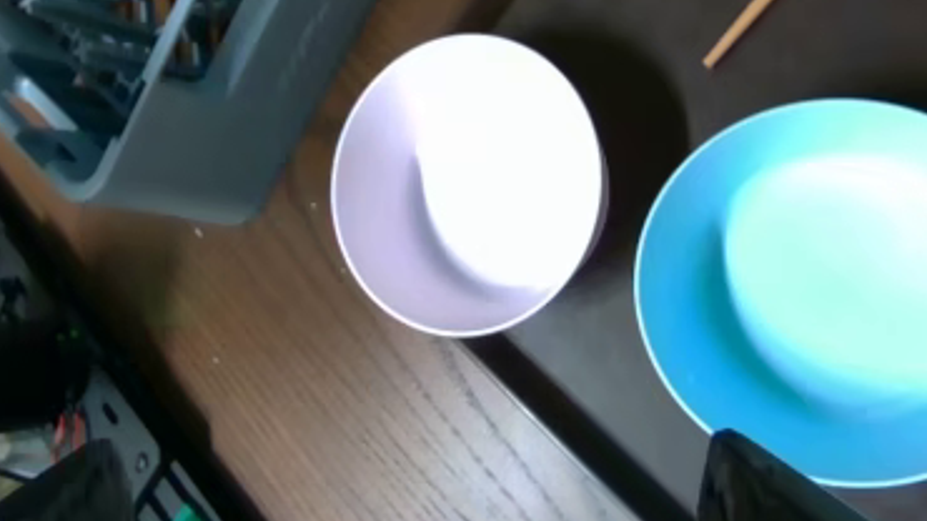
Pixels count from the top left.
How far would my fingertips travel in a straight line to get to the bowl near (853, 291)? The separation between the fingertips and the bowl near (853, 291) measures 24.9 centimeters.
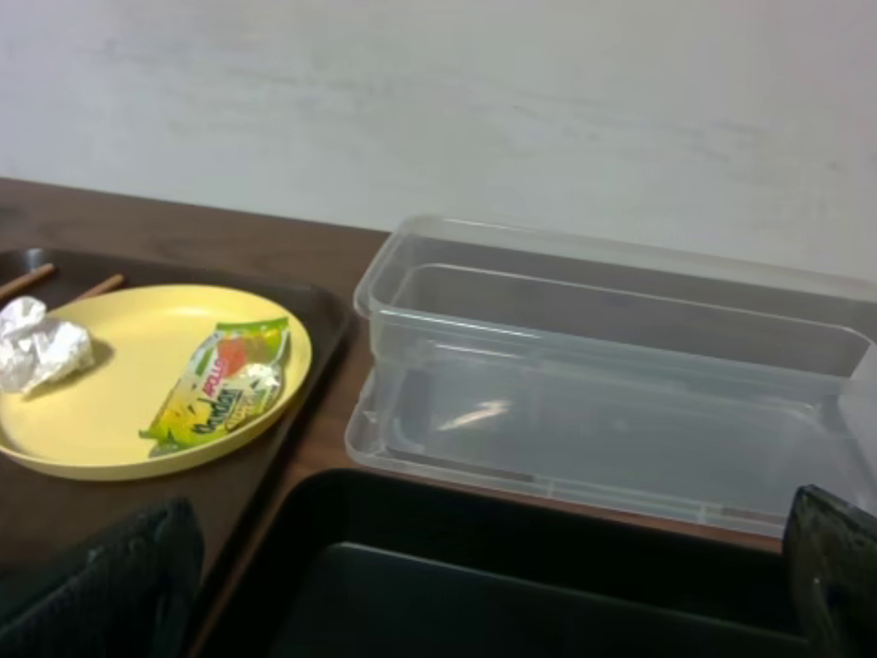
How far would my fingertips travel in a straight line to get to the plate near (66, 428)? The separation between the fingertips and the plate near (66, 428) measures 32.3 centimeters.
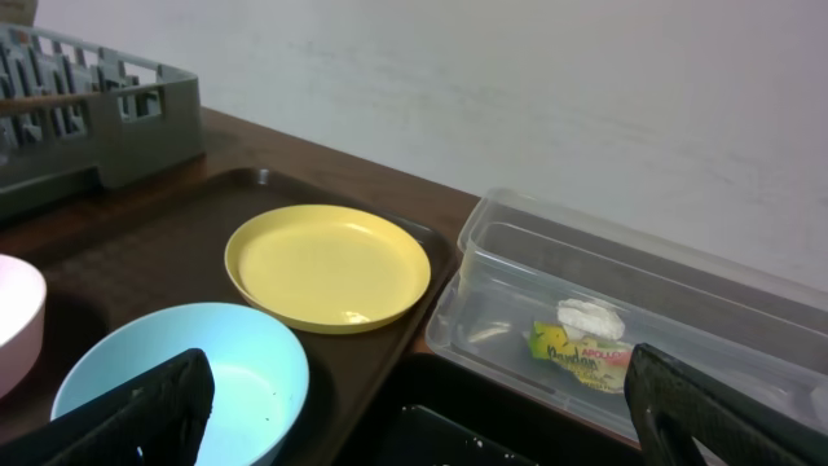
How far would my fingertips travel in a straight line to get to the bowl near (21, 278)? The separation between the fingertips and the bowl near (21, 278) measures 29.6 centimeters.
